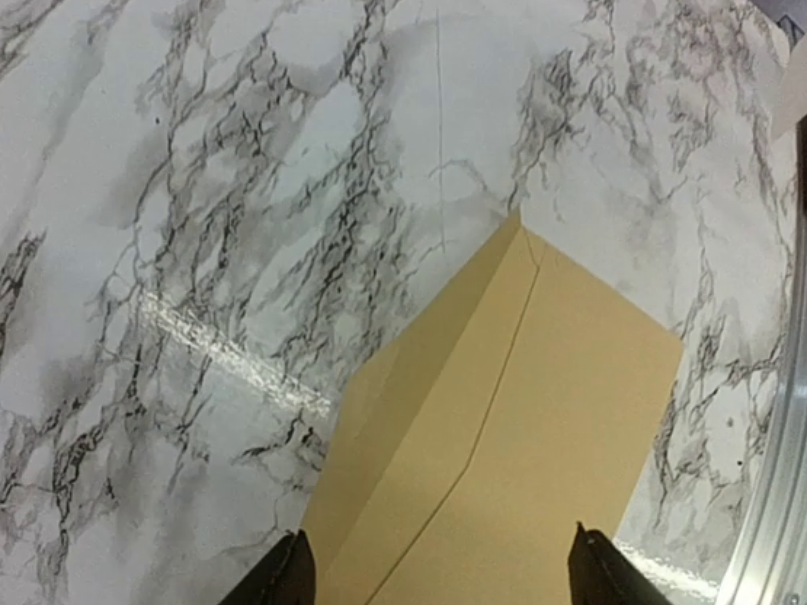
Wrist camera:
Figure out whether the envelope at <498, 428> lies left or right of the hand. Answer: right
How far to go forward till I'm level with the envelope at <498, 428>? I need it in centimetres. No need to be exact. Leave out the unit. Answer: 10
